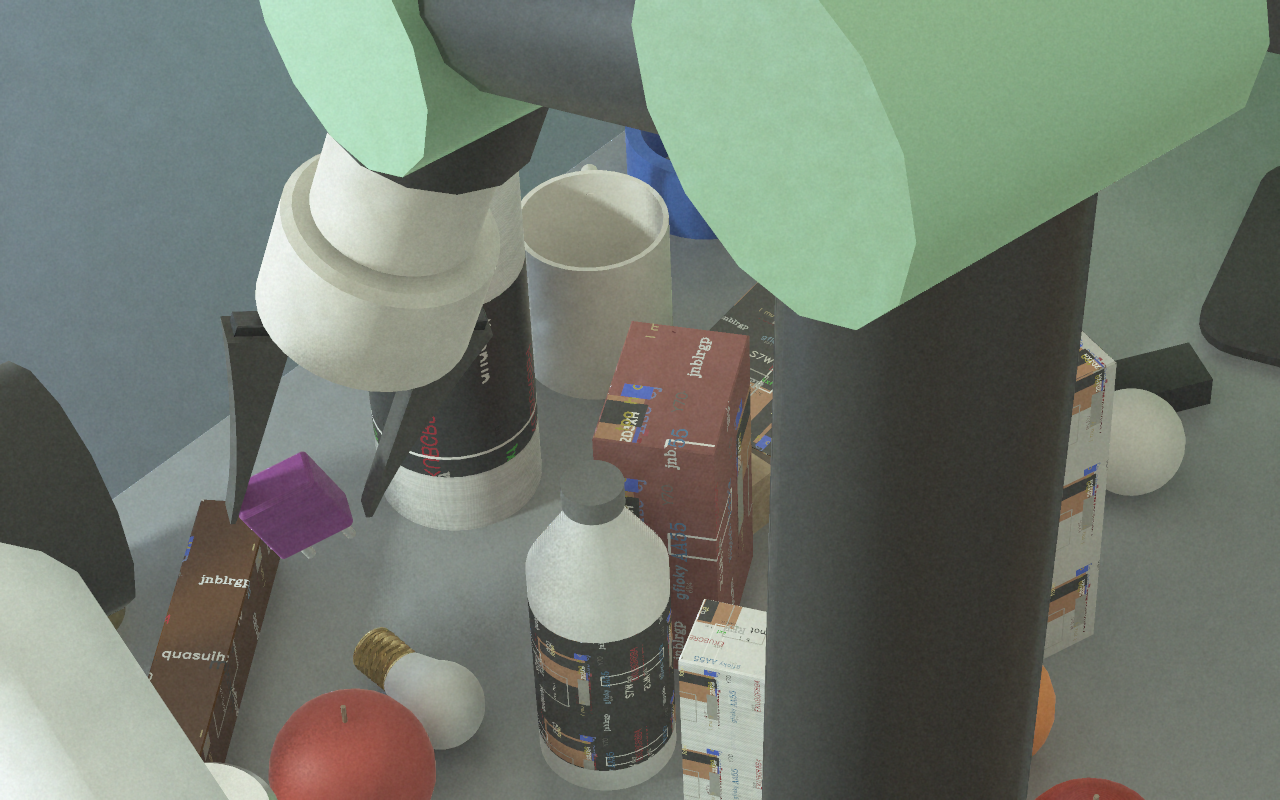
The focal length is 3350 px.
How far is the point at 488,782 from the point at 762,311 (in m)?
0.338

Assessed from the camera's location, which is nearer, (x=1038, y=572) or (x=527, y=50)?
(x=1038, y=572)

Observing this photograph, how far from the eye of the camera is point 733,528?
66.22 inches

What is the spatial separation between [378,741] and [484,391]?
0.219 meters

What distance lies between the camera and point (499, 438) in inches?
68.79

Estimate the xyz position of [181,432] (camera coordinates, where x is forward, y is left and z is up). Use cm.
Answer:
(229.5, 31.5, -2.2)

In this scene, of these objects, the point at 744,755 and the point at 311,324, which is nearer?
the point at 311,324

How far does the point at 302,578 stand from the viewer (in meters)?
1.761

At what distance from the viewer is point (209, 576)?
5.594 feet

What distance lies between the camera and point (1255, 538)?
175.8cm

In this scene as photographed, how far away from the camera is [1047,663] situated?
1700mm

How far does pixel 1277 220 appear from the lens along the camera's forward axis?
1.927m

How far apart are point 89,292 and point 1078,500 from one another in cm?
78.1

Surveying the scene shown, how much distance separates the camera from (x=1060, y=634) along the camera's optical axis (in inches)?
66.75

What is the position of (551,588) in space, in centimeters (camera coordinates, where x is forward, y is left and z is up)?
(156.8, 4.1, -8.8)

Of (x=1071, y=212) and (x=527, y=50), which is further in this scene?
(x=527, y=50)

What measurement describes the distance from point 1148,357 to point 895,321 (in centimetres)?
101.7
